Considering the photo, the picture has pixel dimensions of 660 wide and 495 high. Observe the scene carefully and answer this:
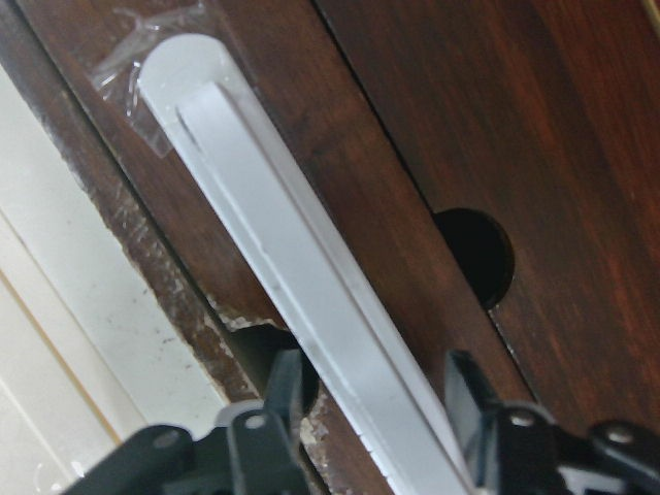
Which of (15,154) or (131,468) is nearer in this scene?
(131,468)

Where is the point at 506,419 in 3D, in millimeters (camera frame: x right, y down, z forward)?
(36, 37, 104)

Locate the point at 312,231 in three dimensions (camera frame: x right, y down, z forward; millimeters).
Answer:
(-7, -4, 139)

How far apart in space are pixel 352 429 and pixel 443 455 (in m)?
0.04

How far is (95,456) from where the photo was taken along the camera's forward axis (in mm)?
166

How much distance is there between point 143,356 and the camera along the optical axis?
0.16m

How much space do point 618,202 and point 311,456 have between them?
0.14m

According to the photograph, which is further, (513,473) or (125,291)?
(125,291)

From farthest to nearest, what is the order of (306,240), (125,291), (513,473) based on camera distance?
(125,291)
(306,240)
(513,473)

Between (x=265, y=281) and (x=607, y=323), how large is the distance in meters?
0.12

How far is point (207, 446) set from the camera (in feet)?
0.34

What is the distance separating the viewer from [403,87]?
0.521 ft

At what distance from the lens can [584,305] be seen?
0.569 ft

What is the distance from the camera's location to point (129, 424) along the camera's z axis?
165 millimetres

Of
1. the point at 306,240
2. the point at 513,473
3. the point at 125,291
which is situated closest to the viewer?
the point at 513,473

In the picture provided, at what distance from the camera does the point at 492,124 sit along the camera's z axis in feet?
0.54

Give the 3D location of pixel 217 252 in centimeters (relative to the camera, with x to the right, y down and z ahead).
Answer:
(-3.9, 0.2, 15.5)

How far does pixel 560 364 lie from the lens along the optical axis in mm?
175

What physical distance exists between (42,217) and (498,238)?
0.496 feet

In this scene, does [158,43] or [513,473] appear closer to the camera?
[513,473]

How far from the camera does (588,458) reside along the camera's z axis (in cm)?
10.2

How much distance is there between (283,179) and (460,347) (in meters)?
0.09

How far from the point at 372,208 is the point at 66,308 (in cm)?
10.6
